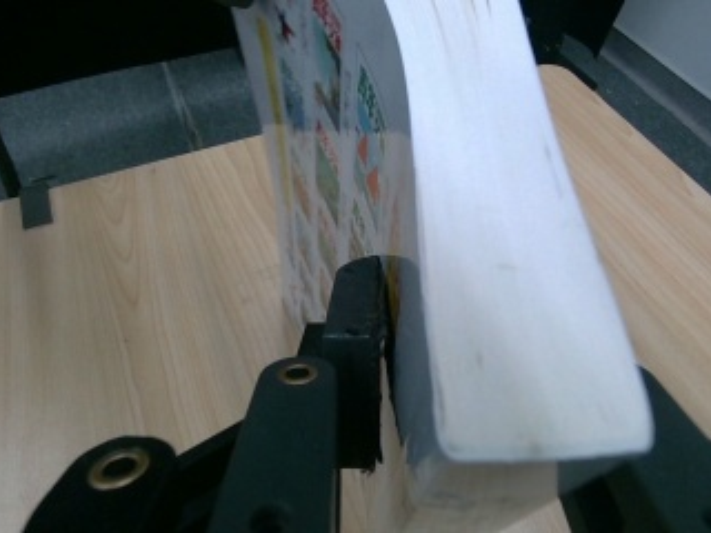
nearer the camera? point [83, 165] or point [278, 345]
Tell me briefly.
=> Point [278, 345], by the look of it.
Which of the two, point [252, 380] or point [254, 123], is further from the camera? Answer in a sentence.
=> It would be point [254, 123].
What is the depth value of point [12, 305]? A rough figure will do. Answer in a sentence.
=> Point [12, 305] sits about 13 in away.
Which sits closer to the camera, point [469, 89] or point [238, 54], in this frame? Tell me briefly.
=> Point [469, 89].
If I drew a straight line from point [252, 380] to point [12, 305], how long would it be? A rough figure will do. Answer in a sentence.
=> It comes to 7 in.
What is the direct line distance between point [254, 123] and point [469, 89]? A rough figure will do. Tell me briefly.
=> Roughly 55 in in a straight line.
